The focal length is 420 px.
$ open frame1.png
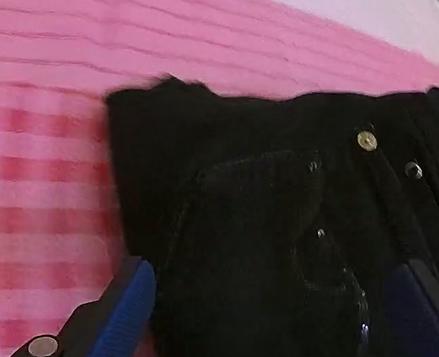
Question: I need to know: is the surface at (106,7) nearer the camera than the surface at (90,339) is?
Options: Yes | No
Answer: No

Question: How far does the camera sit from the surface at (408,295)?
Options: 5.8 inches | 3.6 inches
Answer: 3.6 inches

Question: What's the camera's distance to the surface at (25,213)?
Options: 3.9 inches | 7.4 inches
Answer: 7.4 inches

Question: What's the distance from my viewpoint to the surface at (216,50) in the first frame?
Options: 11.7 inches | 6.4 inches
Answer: 11.7 inches

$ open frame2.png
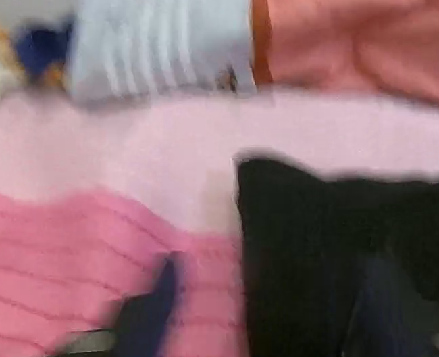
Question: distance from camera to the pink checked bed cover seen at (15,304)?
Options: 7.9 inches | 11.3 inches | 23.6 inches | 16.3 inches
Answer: 7.9 inches

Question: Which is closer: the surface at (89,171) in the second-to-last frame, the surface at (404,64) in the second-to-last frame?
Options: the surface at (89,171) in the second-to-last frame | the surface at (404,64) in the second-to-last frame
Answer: the surface at (89,171) in the second-to-last frame

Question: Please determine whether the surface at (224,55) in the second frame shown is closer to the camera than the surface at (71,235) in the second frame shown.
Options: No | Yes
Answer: No

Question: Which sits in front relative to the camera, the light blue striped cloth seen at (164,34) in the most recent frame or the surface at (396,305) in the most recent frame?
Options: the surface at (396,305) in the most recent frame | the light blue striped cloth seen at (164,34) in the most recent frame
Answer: the surface at (396,305) in the most recent frame

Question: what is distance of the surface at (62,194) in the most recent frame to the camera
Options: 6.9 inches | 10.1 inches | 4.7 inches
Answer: 10.1 inches

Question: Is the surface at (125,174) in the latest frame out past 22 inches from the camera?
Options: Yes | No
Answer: No

